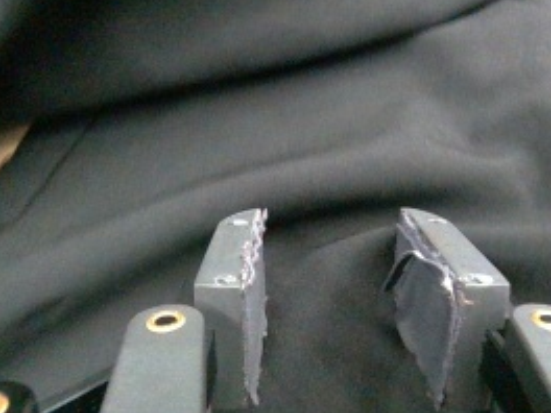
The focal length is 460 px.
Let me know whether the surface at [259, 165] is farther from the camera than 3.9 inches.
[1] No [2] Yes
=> 2
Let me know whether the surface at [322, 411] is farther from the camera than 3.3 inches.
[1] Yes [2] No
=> 1
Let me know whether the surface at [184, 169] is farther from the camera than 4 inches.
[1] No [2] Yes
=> 2
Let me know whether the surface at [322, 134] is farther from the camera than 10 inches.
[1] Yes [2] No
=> 2
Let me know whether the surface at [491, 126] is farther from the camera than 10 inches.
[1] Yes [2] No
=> 2
